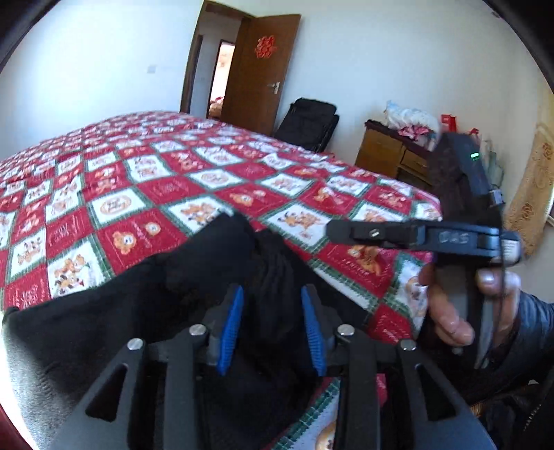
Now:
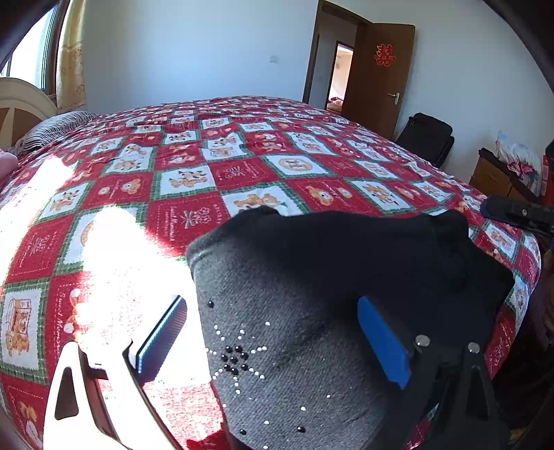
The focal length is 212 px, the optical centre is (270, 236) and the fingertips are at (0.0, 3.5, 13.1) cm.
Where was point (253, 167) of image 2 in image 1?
[78, 220]
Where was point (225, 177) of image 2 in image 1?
[54, 241]
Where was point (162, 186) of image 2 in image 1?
[12, 265]
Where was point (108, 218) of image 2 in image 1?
out of view
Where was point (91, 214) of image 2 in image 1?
out of view
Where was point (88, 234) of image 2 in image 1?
out of view
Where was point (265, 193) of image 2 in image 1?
[77, 254]
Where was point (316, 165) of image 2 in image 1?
[136, 199]
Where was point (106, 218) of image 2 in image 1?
out of view
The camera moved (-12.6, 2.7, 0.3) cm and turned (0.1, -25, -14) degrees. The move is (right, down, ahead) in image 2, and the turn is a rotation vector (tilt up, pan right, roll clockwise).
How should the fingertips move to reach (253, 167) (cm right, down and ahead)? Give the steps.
In image 1: (78, 220)
Lens distortion: too large to triangulate
Estimated depth ~ 30.3 cm
Right of the camera ~ -2.5 cm
Down from the camera ~ -10.3 cm
Offset = (right, down, depth) - fingertips = (-2.5, -10.3, 30.3) - (0.0, 3.5, 13.1) = (-2.5, -13.8, 17.2) cm
Is that point where the fingertips would close? no
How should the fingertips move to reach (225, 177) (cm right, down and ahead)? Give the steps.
In image 1: (54, 241)
Lens distortion: too large to triangulate
Estimated depth ~ 27.5 cm
Right of the camera ~ -6.1 cm
Down from the camera ~ -8.0 cm
Offset = (right, down, depth) - fingertips = (-6.1, -8.0, 27.5) - (0.0, 3.5, 13.1) = (-6.1, -11.5, 14.4) cm
Is that point where the fingertips would close? no
